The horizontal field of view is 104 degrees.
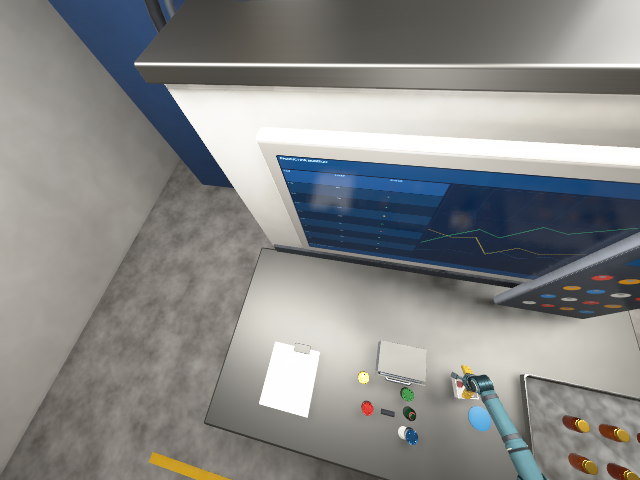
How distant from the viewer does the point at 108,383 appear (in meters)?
2.419

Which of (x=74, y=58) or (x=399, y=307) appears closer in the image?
(x=399, y=307)

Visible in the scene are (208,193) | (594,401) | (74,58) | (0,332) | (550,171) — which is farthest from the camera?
(208,193)

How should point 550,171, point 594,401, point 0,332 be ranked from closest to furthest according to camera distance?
1. point 550,171
2. point 594,401
3. point 0,332

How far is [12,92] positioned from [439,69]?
10.104ft

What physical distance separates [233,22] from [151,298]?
2872 millimetres

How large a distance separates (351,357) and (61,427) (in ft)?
9.363

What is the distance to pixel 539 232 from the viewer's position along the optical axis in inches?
33.90

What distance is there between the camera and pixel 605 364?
4.430 ft

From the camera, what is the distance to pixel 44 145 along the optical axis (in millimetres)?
2172

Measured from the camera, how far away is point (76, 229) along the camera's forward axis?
2497 millimetres

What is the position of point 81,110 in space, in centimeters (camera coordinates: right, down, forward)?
(-227.3, -123.4, 240.0)

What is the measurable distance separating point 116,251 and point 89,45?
6.574ft

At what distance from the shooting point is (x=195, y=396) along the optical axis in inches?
89.95

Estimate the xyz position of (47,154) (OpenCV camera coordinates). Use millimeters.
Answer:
(-2381, -747, 2200)

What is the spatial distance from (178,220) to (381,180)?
3100 millimetres

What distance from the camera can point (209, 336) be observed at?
250.4cm

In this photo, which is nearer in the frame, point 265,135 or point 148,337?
point 265,135

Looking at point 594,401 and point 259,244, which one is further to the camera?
point 259,244

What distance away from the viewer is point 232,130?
883 mm

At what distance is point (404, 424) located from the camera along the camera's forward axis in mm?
1336

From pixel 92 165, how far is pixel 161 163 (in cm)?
86.8

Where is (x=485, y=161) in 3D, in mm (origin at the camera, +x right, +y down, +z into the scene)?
(423, -201, 644)
